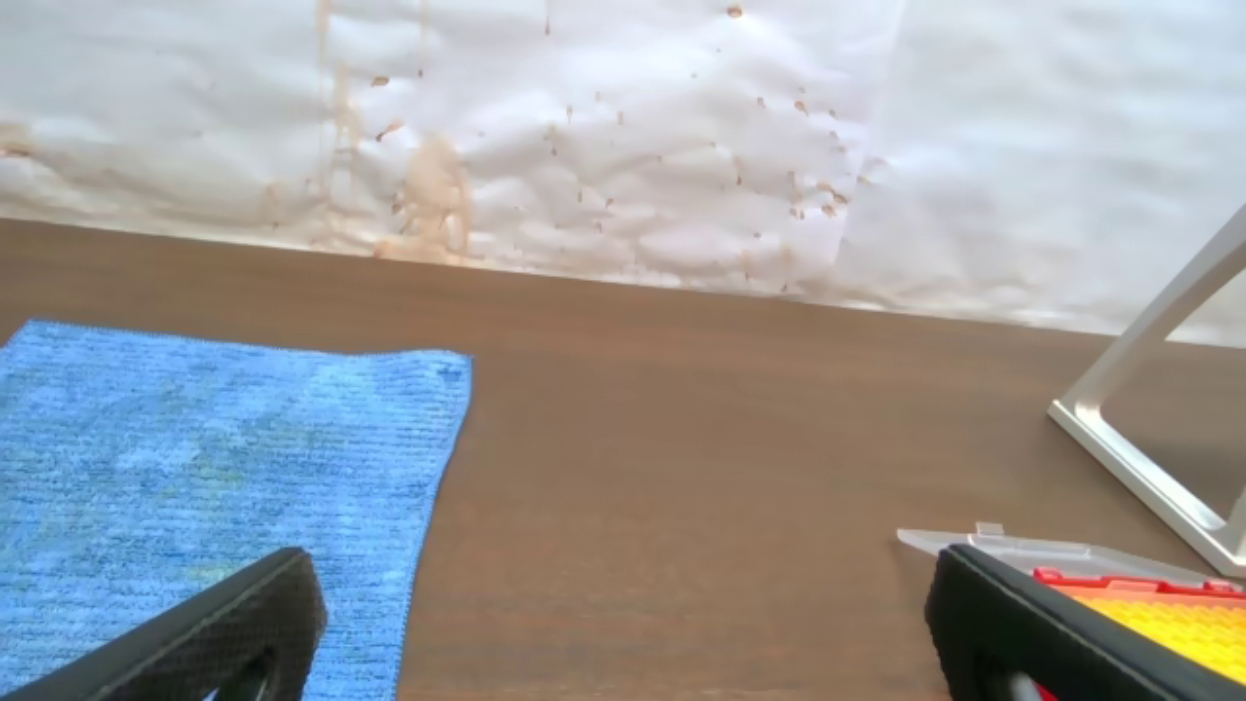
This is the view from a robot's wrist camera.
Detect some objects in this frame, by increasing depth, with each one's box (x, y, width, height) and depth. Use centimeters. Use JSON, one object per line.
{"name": "red and yellow plastic box", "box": [1034, 569, 212, 114], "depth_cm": 24.7}
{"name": "blue cloth", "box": [0, 321, 471, 380], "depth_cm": 32.3}
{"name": "white metal stand", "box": [1049, 206, 197, 370], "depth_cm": 48.9}

